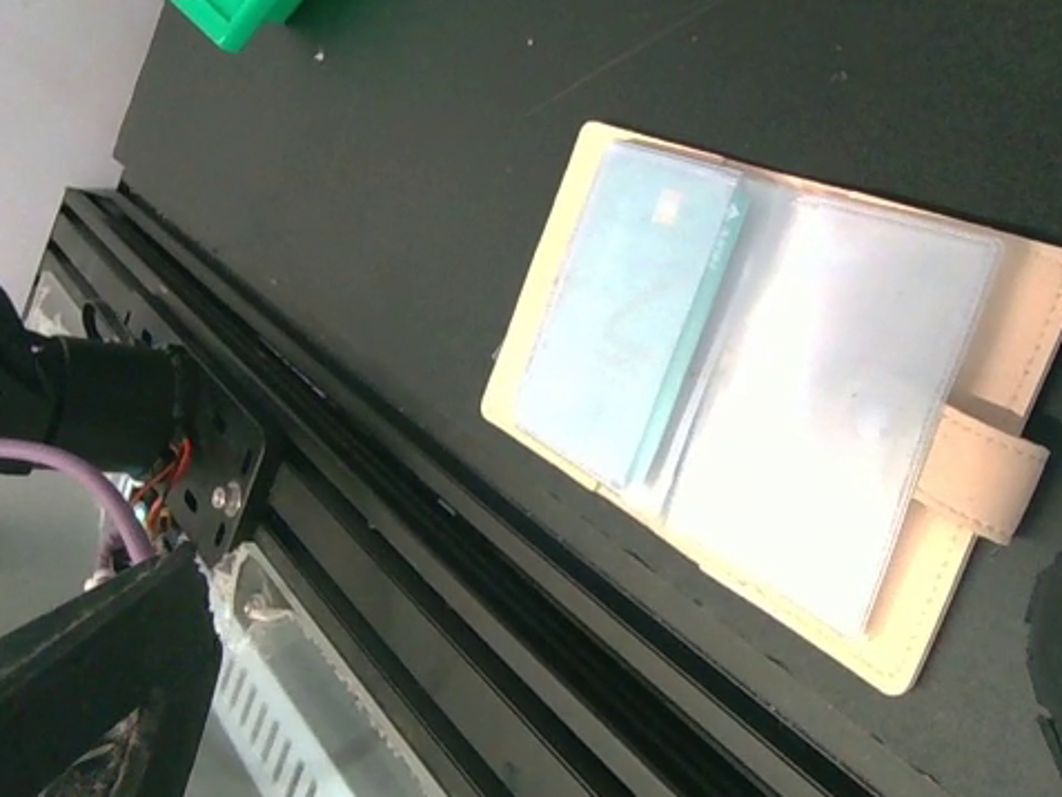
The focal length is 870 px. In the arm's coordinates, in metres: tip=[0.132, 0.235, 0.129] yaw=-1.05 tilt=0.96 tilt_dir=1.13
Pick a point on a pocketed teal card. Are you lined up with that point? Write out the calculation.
Pocketed teal card: at (635, 294)
Where the gripper would land if it went straight down: (983, 575)
Gap right in the picture: about -0.087 m
Gap up in the picture: about 0.078 m
Picture right, in the arm's axes = (cos(yaw), sin(yaw)) = (cos(-1.05), sin(-1.05)) = (0.498, -0.867)
Picture up, in the arm's axes = (-sin(yaw), cos(yaw)) = (0.867, 0.498)
Move = gap right * picture right + gap up * picture up = -0.087 * (0.498, -0.867) + 0.078 * (0.867, 0.498) = (0.024, 0.114) m
New position = tip + move = (0.132, 0.235) + (0.024, 0.114) = (0.156, 0.349) m
Length of the move = sqrt(0.024^2 + 0.114^2) = 0.116 m
Lined up (within 0.02 m)? 0.116 >= 0.02, so no
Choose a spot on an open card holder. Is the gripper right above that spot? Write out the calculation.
Open card holder: at (784, 406)
Where the gripper would land if it went straight down: (983, 575)
Gap right in the picture: about -0.039 m
Gap up in the picture: about 0.040 m
Picture right, in the arm's axes = (cos(yaw), sin(yaw)) = (cos(-1.05), sin(-1.05)) = (0.498, -0.867)
Picture up, in the arm's axes = (-sin(yaw), cos(yaw)) = (0.867, 0.498)
Move = gap right * picture right + gap up * picture up = -0.039 * (0.498, -0.867) + 0.040 * (0.867, 0.498) = (0.015, 0.054) m
New position = tip + move = (0.132, 0.235) + (0.015, 0.054) = (0.147, 0.289) m
Length of the move = sqrt(0.015^2 + 0.054^2) = 0.056 m
Lined up (within 0.02 m)? 0.056 >= 0.02, so no
